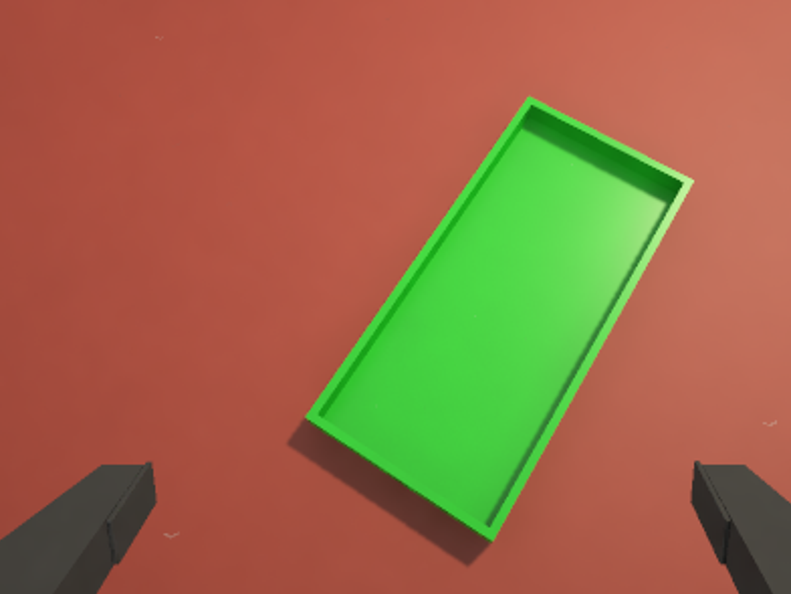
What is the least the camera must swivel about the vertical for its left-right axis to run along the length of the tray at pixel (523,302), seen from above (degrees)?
56

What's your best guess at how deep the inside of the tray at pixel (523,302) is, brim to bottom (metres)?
0.008

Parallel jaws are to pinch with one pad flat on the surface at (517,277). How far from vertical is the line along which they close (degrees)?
0

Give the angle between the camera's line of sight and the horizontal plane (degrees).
70

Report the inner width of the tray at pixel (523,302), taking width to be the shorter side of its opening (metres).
0.057

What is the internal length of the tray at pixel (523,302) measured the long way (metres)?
0.123

